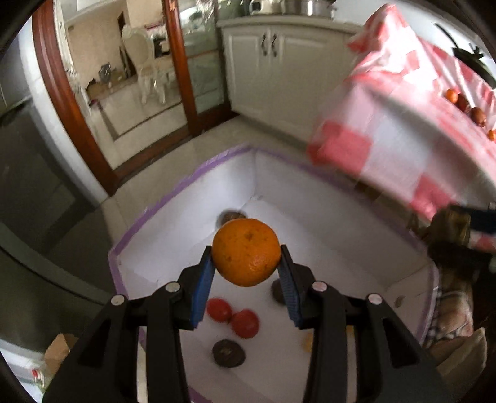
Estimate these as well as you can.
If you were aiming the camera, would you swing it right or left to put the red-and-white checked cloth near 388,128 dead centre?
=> right
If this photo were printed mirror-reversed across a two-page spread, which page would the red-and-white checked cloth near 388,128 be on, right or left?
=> left
